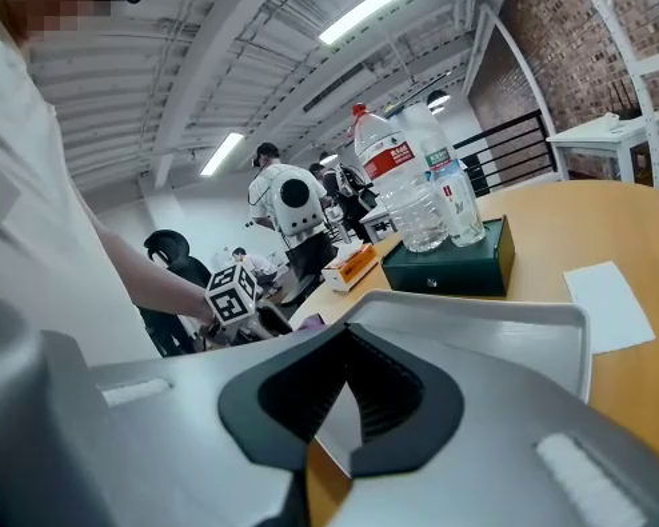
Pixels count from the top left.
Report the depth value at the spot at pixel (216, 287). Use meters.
About 0.321 meters
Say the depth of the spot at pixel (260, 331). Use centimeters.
About 37.6 centimeters
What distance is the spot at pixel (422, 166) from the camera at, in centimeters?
About 32.9 centimeters
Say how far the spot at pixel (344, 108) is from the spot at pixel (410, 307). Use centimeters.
About 461.4 centimeters
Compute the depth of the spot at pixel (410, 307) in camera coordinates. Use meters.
About 0.350 meters
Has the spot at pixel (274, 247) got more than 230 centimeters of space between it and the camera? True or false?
True
